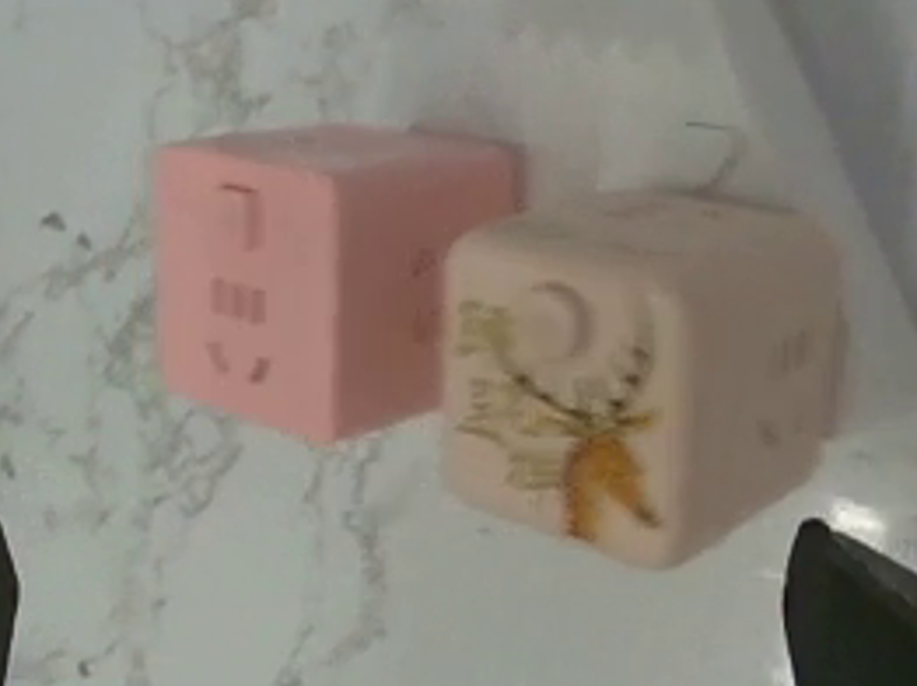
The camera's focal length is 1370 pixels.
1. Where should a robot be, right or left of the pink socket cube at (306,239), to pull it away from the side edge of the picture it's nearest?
Right.
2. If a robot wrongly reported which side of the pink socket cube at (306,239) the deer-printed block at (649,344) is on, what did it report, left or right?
Left.
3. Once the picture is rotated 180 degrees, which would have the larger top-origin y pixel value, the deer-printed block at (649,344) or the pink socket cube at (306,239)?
The pink socket cube.
